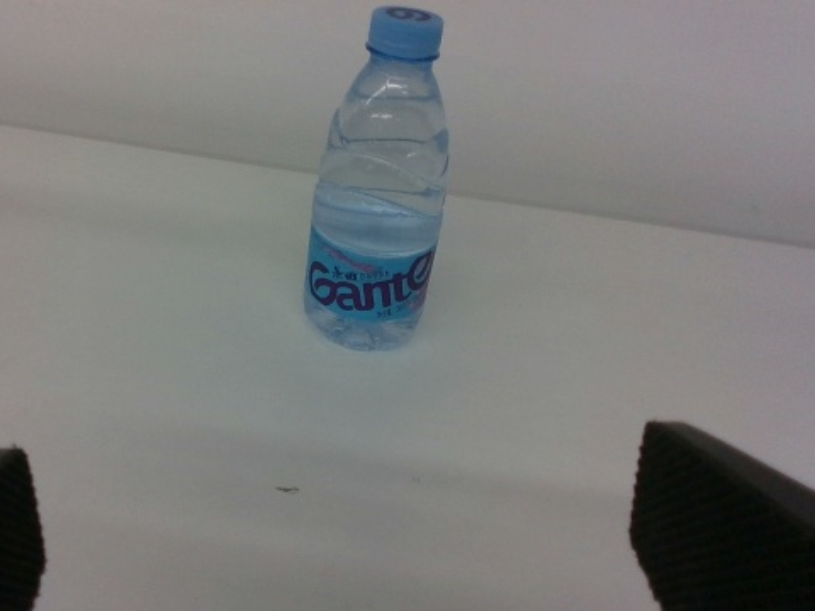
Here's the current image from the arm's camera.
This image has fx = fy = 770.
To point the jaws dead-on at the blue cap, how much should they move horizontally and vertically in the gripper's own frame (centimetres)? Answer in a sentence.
In the wrist camera view, aligning the jaws with the blue cap takes a move of 3.1 cm to the right and 7.1 cm up.

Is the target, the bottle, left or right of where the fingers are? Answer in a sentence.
To reach the bottle, the hand has to go right.

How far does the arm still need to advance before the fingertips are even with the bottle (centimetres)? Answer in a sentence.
Ignoring sideways offset, the bottle is ahead of the fingertips along the approach axis by 23.8 cm.

